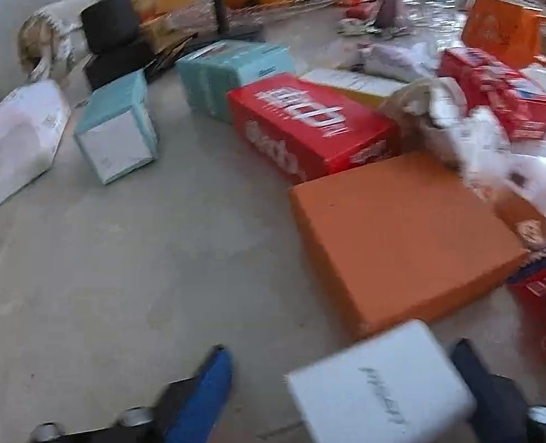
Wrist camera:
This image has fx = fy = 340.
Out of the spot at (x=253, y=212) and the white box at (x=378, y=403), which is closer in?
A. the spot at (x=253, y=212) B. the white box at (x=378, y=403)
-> B.
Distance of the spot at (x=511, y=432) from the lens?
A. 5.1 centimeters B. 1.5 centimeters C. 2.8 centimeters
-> A.
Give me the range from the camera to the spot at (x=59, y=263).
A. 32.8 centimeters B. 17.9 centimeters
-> B.
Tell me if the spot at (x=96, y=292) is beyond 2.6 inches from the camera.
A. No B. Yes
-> B.
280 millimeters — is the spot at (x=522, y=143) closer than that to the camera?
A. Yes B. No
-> A.
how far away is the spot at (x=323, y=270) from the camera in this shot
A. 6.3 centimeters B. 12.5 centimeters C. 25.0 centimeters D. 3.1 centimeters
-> B.
